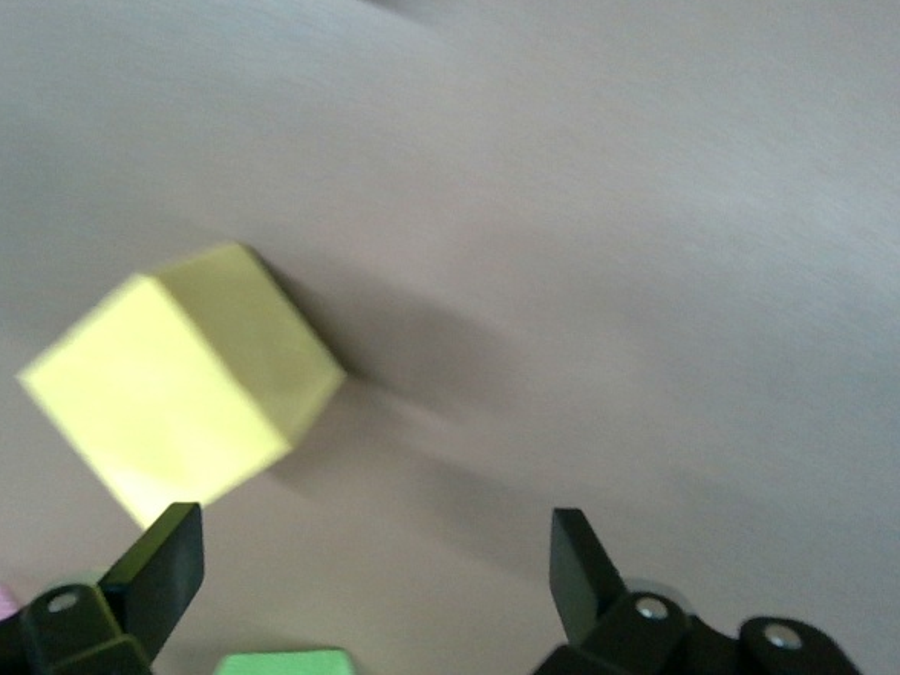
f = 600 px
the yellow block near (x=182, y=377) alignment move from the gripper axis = left 5.6 centimeters; up 4.3 centimeters
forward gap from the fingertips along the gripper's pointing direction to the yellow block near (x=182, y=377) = 0.9 centimeters
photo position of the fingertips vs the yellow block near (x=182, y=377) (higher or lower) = lower
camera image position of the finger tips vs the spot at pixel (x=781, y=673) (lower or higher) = higher
